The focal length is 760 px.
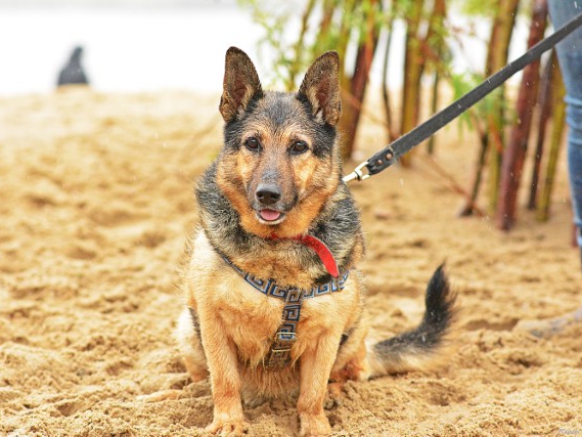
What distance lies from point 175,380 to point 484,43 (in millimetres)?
3616

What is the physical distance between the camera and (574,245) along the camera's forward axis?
548 centimetres

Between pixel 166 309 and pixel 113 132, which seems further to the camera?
pixel 113 132

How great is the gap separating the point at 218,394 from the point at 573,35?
2.37 meters

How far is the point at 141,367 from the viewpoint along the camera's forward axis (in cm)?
377

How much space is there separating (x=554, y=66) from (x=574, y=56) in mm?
2015

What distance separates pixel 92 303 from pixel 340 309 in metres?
1.97

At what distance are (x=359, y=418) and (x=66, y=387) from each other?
1.35 meters

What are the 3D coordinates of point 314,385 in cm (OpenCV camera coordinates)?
(10, 69, 314)

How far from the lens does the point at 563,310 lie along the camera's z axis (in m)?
4.56

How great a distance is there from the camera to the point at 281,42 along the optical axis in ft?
18.6

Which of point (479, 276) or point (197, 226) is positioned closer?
point (197, 226)

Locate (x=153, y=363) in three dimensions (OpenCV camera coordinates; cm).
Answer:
(-68, 72, 377)

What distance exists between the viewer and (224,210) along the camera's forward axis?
3.11m

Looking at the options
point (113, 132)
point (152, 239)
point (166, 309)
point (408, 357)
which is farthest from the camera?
point (113, 132)

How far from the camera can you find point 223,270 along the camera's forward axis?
2.98 meters

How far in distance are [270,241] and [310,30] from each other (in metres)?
3.44

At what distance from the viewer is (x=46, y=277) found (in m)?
4.75

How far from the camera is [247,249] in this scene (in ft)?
9.87

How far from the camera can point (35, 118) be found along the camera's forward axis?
7.66m

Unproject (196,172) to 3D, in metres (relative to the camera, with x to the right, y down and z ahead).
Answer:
(-0.81, -0.40, 6.56)

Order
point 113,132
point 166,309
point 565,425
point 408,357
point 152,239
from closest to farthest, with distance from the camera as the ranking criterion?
point 565,425
point 408,357
point 166,309
point 152,239
point 113,132

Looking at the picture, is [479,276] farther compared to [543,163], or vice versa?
[543,163]
